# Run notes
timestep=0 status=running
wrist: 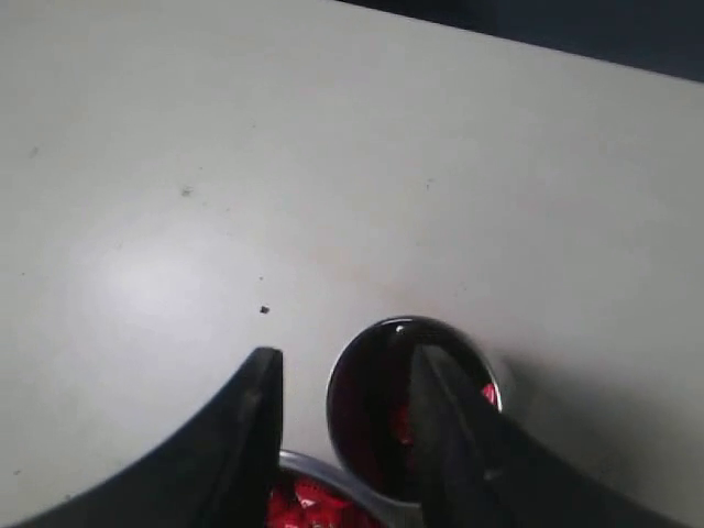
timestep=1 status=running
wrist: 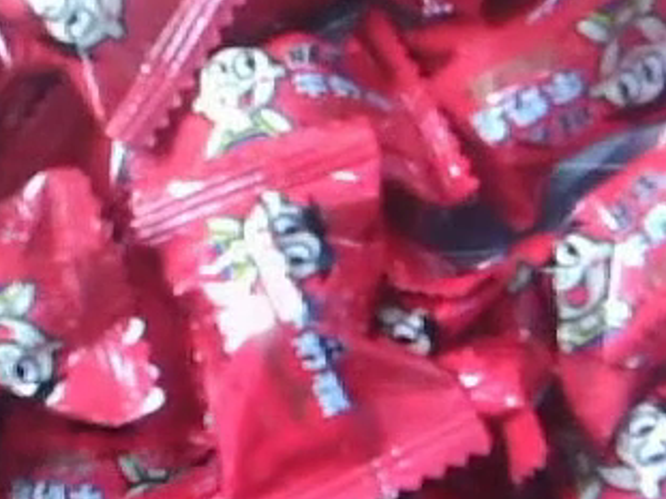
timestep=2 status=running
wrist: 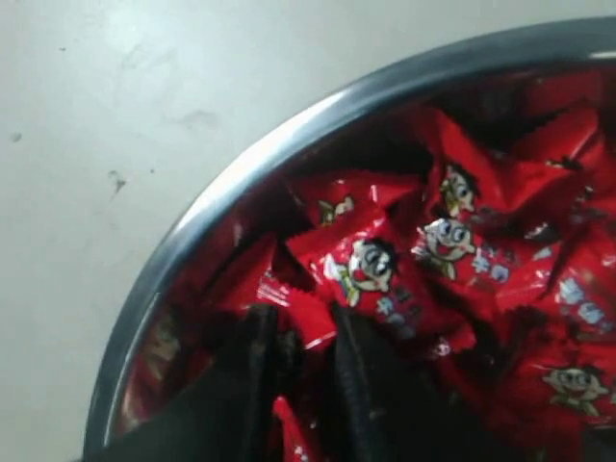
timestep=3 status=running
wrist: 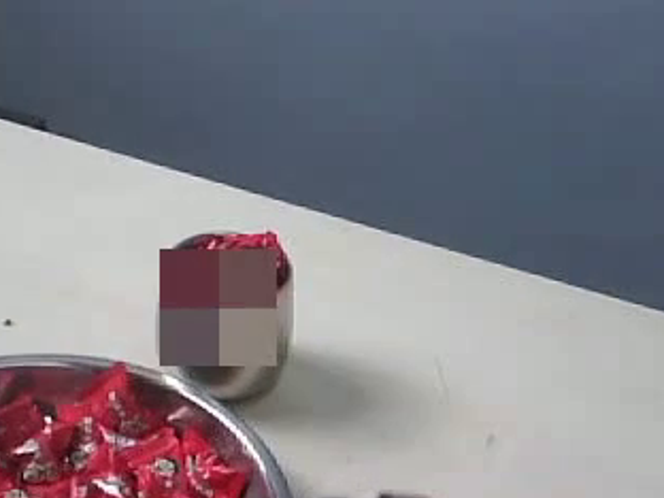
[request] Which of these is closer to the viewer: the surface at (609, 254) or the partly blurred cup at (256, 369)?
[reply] the partly blurred cup at (256, 369)
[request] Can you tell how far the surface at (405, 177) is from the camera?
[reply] around 1064 mm
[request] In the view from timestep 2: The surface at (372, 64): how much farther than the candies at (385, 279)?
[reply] around 30 mm
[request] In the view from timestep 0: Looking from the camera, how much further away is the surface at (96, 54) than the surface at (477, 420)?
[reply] around 379 mm
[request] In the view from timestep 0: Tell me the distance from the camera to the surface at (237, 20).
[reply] around 415 mm
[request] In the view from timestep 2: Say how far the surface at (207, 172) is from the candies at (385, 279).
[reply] around 76 mm
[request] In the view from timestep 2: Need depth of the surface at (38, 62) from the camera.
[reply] around 180 mm
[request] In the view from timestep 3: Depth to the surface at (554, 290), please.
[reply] around 705 mm
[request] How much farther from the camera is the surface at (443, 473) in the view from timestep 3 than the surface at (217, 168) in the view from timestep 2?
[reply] 393 mm
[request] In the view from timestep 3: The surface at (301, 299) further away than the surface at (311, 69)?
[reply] no
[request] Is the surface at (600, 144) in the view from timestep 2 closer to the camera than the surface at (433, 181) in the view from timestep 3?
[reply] yes
